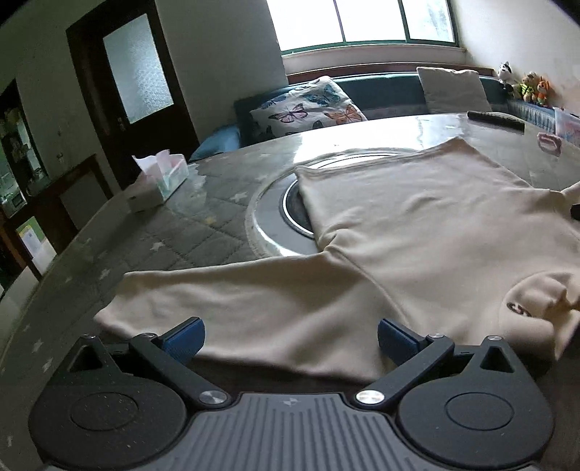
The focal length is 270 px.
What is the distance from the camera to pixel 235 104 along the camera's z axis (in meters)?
1.673

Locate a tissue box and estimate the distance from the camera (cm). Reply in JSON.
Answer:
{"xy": [160, 181], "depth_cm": 41.6}

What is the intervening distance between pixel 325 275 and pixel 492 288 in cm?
12.7

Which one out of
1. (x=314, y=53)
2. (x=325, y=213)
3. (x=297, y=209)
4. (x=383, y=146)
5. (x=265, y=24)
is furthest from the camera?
(x=314, y=53)

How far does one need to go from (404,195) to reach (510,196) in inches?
5.31

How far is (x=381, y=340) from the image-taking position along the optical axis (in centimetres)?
13.3

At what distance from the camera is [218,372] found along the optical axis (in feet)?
0.540

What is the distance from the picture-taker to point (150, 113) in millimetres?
1867

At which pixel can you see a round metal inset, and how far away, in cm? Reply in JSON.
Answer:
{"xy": [286, 203], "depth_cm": 33.3}

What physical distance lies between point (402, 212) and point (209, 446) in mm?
264

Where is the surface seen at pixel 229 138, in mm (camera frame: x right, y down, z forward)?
(-353, -653, 1393)

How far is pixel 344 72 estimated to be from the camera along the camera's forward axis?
185.6 centimetres

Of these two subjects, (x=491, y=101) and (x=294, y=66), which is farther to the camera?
(x=294, y=66)

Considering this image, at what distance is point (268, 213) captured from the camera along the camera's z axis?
0.323 m

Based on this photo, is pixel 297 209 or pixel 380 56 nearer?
pixel 297 209

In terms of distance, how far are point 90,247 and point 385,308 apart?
477 millimetres

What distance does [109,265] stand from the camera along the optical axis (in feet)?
1.034

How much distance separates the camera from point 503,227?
19.7cm

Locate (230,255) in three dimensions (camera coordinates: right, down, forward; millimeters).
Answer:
(-61, 1, 266)
